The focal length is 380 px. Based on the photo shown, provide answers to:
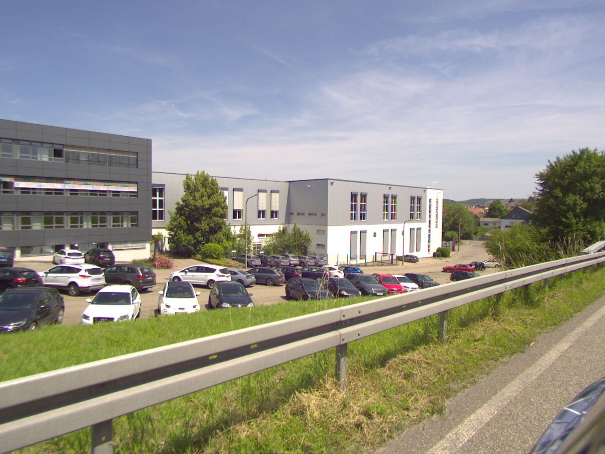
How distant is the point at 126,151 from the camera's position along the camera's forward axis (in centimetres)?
4051

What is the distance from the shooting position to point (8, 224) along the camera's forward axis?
3332 cm

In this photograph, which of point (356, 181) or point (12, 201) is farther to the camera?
point (356, 181)

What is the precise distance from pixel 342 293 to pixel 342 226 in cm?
4448

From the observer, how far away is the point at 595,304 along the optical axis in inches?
293

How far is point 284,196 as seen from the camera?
71.2 m

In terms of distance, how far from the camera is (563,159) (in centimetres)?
4404

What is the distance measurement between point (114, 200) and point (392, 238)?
56.8 meters

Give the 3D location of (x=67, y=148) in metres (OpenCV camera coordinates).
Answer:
(-23.87, -7.62, 36.33)

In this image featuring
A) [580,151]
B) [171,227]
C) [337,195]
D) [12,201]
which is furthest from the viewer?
[337,195]

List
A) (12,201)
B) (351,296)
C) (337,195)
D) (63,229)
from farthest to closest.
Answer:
1. (337,195)
2. (63,229)
3. (12,201)
4. (351,296)

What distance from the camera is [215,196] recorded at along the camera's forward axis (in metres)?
49.8

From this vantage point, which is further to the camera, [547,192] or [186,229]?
[186,229]

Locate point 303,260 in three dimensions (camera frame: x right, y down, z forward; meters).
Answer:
(0.10, 4.57, 54.31)

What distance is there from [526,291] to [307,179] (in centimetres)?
6224

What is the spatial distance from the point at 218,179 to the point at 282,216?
15480 mm

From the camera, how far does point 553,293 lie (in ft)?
26.3

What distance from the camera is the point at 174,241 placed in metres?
50.7

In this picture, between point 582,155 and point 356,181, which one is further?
point 356,181

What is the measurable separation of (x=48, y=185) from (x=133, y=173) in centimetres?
852

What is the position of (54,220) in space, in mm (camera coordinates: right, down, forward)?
(-24860, -594, 35860)

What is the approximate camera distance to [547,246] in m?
39.6

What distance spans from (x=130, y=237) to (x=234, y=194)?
2398cm
